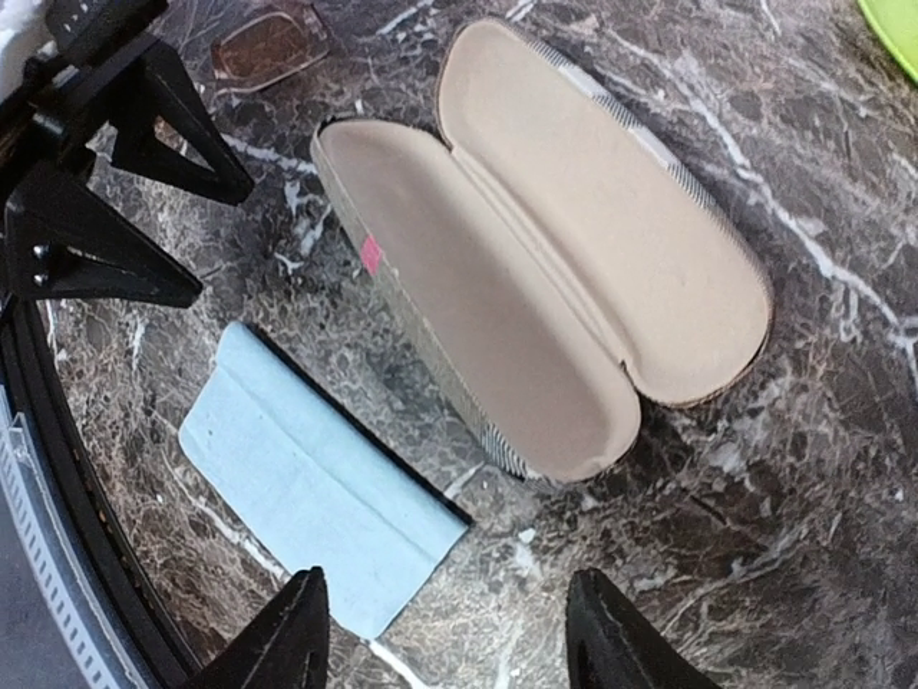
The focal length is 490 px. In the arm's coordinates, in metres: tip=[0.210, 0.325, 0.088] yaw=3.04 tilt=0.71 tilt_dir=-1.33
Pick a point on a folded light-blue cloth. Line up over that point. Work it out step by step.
Folded light-blue cloth: at (309, 481)
Where the gripper would land: (508, 534)
Error right in the image ≈ -0.081 m
Error up in the image ≈ 0.017 m
Image right, in the arm's axes = (cos(yaw), sin(yaw)) = (cos(3.04), sin(3.04)) = (-0.995, 0.101)
Image up, in the arm's axes = (-sin(yaw), cos(yaw)) = (-0.101, -0.995)
Move = error right × image right + error up × image up = -0.081 × (-0.995, 0.101) + 0.017 × (-0.101, -0.995) = (0.079, -0.025) m
Goal = tip + move = (0.210, 0.325) + (0.079, -0.025) = (0.289, 0.300) m
Distance to move = √(0.079² + (-0.025)²) = 0.083 m
Lined up before the move (within 0.02 m)? 0.083 ≥ 0.02, so no
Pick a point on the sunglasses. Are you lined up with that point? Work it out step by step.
Sunglasses: at (268, 46)
Where the gripper would land: (508, 534)
Error right in the image ≈ -0.117 m
Error up in the image ≈ 0.241 m
Image right, in the arm's axes = (cos(yaw), sin(yaw)) = (cos(3.04), sin(3.04)) = (-0.995, 0.101)
Image up, in the arm's axes = (-sin(yaw), cos(yaw)) = (-0.101, -0.995)
Move = error right × image right + error up × image up = -0.117 × (-0.995, 0.101) + 0.241 × (-0.101, -0.995) = (0.092, -0.252) m
Goal = tip + move = (0.210, 0.325) + (0.092, -0.252) = (0.302, 0.073) m
Distance to move = √(0.092² + (-0.252)²) = 0.268 m
Lined up (within 0.02 m)? 0.268 ≥ 0.02, so no
